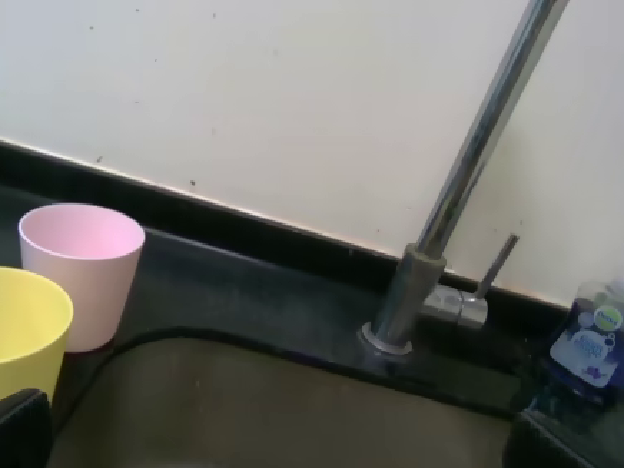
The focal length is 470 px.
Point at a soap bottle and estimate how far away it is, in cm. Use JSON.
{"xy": [613, 329], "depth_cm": 46.3}
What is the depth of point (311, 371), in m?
0.408
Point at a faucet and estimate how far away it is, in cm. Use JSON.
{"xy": [418, 295], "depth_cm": 42.4}
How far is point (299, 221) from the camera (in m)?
0.527
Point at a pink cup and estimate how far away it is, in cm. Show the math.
Pixel: (82, 241)
Edges: (81, 205), (81, 351)
Size in pixels = 351 - 205 = 146 px
True size ≈ 10.3 cm
Distance = focal length * true size / size in pixels = 470 * 10.3 / 146 = 33.2 cm
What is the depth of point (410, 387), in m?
0.416
